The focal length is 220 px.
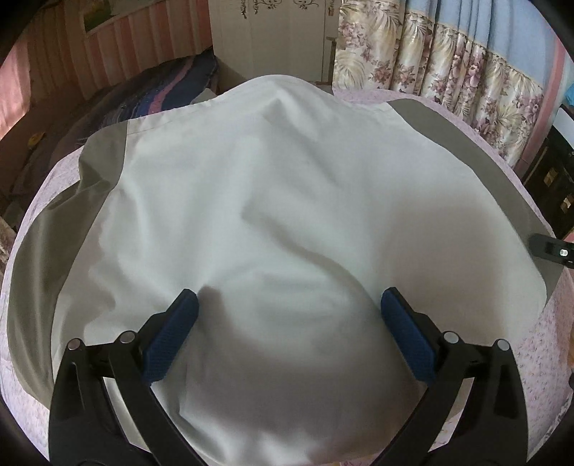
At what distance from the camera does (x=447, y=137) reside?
208 millimetres

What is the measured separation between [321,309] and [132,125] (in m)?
0.27

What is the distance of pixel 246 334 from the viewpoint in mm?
98

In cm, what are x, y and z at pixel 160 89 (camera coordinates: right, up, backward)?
(-80.8, 89.5, -102.7)

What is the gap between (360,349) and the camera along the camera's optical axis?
9.4 cm

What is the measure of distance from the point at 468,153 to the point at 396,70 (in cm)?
32.5

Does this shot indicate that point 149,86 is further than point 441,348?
Yes

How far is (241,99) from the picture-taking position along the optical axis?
194 millimetres

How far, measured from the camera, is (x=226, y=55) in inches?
66.92

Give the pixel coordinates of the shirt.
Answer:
(287, 201)

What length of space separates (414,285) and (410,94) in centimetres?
51.8

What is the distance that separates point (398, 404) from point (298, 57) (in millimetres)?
2644

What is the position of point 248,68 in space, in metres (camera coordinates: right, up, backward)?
(-0.416, 1.728, -1.875)

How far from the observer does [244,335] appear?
98 mm

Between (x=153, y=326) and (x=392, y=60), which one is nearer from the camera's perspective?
(x=153, y=326)

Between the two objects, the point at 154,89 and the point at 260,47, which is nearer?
the point at 154,89

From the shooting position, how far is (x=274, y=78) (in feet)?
0.67

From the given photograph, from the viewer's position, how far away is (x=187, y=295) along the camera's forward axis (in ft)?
0.31
